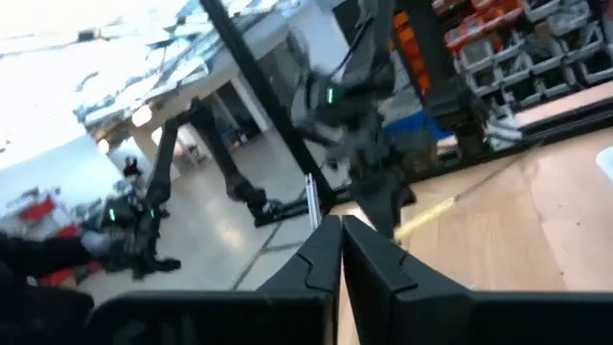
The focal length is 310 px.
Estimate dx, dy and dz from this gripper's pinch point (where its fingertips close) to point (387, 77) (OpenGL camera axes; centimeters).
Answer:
(10.2, 15.7, -32.8)

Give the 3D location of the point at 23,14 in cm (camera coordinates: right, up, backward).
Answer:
(-247.5, 139.5, -267.2)

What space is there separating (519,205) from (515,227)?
0.173 feet

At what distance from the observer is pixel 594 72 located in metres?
1.82

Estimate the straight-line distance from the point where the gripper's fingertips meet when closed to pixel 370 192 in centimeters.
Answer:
26.3

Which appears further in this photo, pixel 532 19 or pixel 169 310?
pixel 532 19

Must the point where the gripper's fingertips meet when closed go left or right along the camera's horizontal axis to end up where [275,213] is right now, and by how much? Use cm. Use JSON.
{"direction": "left", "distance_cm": 11.1}

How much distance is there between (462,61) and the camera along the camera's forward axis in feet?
6.59

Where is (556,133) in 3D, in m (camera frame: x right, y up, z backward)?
(0.456, 0.076, -0.561)

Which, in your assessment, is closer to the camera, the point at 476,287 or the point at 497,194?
the point at 476,287

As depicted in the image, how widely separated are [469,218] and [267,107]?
0.49 metres

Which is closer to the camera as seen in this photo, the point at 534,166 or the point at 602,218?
the point at 602,218

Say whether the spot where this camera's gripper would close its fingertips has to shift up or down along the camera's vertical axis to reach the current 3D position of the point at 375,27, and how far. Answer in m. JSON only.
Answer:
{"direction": "up", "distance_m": 0.243}

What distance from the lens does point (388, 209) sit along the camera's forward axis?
13.81 inches

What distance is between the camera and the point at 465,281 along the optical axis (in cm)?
41.5

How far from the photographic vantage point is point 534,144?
0.58 meters

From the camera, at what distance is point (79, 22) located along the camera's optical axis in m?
2.97

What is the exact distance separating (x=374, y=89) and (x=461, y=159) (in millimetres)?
334

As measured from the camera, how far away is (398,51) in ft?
8.24

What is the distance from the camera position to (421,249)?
512 mm

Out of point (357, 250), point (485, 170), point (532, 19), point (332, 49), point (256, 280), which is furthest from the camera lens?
point (332, 49)

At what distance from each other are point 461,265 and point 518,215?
12.5 cm

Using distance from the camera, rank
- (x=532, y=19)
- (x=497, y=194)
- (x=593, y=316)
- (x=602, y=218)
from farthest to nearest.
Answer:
(x=532, y=19) → (x=497, y=194) → (x=602, y=218) → (x=593, y=316)

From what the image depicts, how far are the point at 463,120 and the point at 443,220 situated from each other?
0.20 metres

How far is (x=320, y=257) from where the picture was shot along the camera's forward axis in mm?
72

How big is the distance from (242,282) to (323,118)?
8.137ft

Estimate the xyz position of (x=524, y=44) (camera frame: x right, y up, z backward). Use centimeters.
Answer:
(136.2, 82.1, -192.1)
